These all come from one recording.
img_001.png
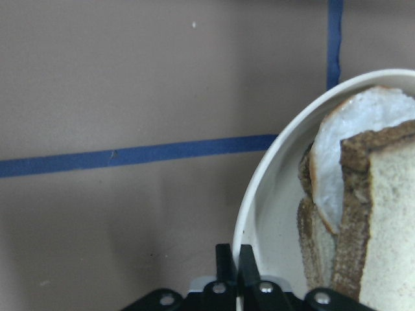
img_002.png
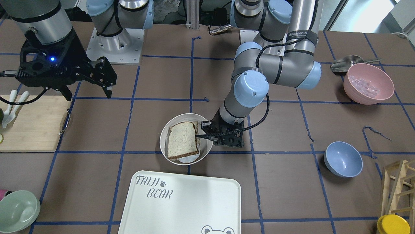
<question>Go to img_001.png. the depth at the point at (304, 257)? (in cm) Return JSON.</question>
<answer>{"answer_cm": 18.5}</answer>
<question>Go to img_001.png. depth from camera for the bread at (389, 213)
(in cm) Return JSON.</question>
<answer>{"answer_cm": 15.7}</answer>
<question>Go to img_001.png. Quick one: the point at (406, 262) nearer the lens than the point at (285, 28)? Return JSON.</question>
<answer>{"answer": true}</answer>
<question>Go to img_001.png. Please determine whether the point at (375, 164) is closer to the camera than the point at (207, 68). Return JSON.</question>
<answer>{"answer": true}</answer>
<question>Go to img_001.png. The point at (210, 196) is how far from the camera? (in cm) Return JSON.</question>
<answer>{"answer_cm": 20.4}</answer>
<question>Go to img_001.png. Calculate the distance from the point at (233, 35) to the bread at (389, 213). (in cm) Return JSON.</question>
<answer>{"answer_cm": 13.5}</answer>
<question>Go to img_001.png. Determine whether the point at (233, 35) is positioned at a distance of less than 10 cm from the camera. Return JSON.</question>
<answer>{"answer": false}</answer>
